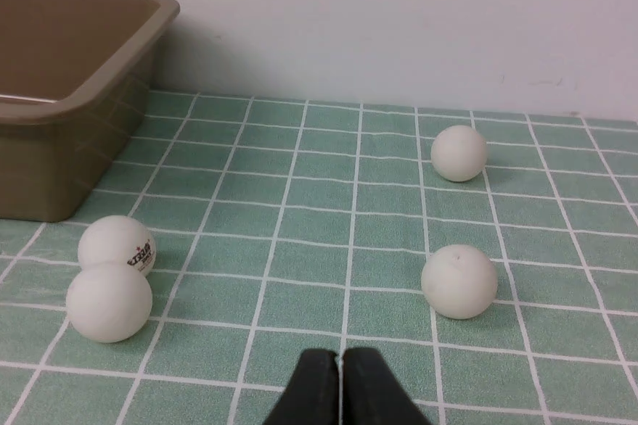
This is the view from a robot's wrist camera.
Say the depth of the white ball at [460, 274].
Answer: 0.344 m
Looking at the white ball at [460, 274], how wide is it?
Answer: 0.040 m
